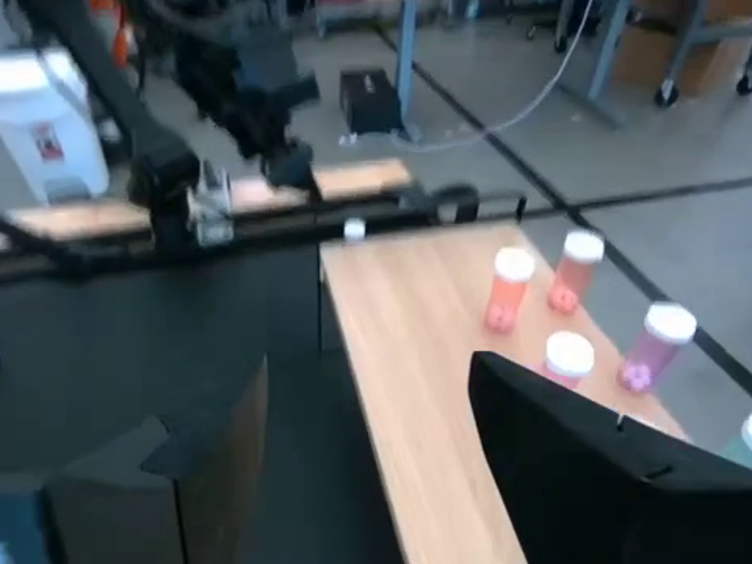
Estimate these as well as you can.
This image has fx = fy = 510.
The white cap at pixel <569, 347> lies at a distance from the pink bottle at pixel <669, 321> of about 7.1 centimetres.
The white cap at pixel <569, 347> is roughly 2.8 centimetres across.
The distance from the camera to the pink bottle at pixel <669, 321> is 31.1 centimetres.
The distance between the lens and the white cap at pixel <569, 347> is 30.0 centimetres.
